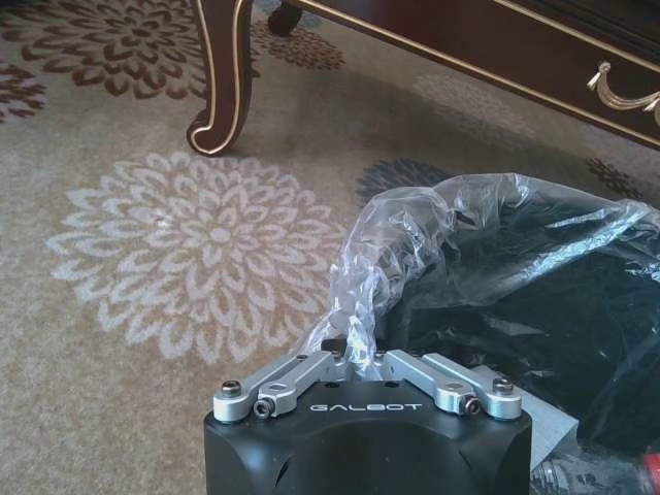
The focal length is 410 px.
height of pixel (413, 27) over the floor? 33.5 cm
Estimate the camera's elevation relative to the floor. 49.6 cm
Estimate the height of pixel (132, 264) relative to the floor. 0.0 cm
